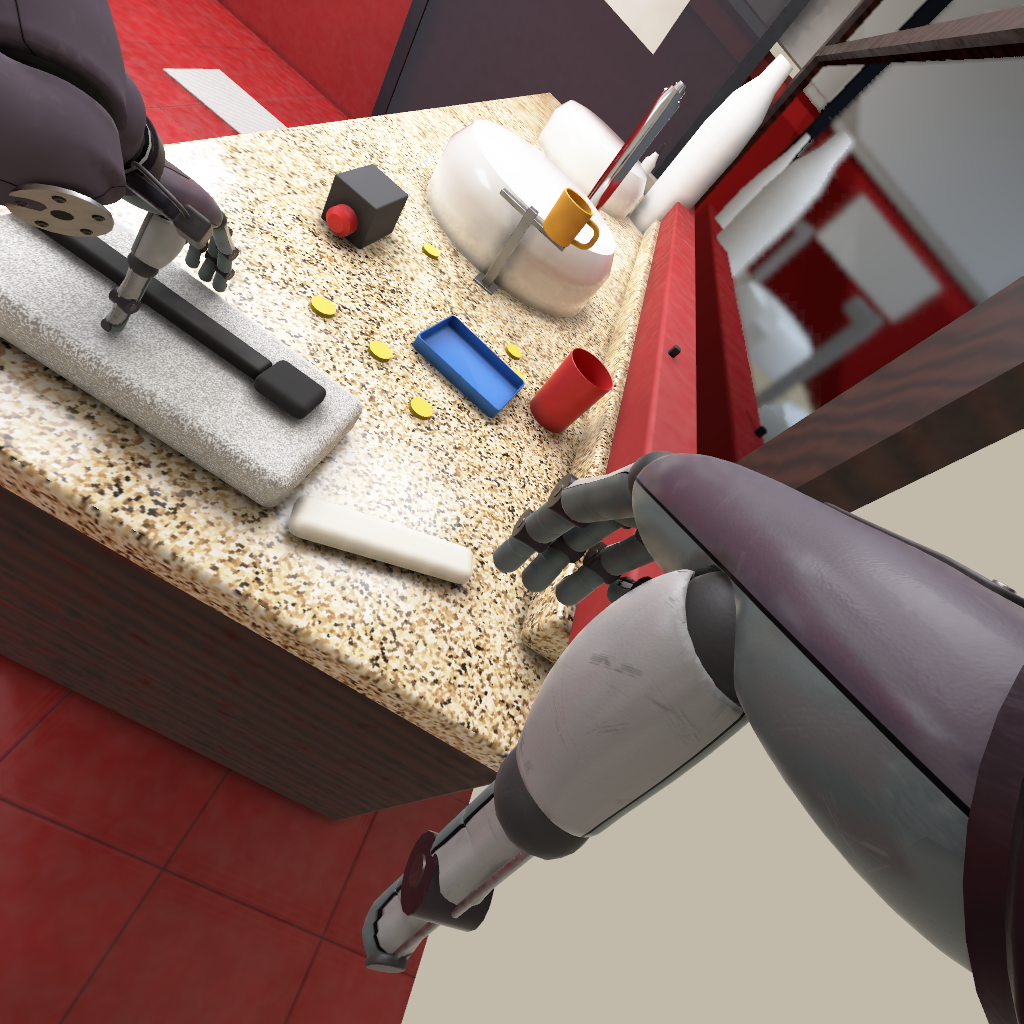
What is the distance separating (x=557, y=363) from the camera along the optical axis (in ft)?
3.50

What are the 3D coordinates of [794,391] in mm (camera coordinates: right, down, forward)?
(453, -193, 778)

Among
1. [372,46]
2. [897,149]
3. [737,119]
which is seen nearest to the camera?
[897,149]

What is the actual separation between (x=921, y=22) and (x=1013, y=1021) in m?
2.25

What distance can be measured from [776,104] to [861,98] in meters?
1.26

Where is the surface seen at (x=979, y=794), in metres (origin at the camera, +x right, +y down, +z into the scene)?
(0.043, 0.026, 0.044)

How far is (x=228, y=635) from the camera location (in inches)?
23.50

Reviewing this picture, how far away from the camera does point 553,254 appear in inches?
41.00

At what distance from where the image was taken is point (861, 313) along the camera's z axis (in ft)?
2.48

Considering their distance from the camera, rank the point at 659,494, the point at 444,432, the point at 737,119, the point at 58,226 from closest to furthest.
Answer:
the point at 659,494, the point at 58,226, the point at 444,432, the point at 737,119

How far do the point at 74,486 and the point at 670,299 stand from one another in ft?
3.91

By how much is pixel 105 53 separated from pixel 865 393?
74.4 centimetres

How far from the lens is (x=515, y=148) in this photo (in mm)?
1113

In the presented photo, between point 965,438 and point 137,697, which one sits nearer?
point 965,438

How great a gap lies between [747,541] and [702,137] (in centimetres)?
247.7

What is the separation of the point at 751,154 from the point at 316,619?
277.0 centimetres

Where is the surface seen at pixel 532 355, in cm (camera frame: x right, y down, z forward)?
(4.3, -32.9, 102.1)

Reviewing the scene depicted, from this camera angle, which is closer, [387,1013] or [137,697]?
[137,697]

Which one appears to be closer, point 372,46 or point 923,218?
point 923,218

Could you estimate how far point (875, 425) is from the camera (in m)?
0.55

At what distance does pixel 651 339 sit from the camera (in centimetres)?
104.6

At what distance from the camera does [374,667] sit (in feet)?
1.63

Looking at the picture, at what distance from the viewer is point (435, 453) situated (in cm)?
70.5
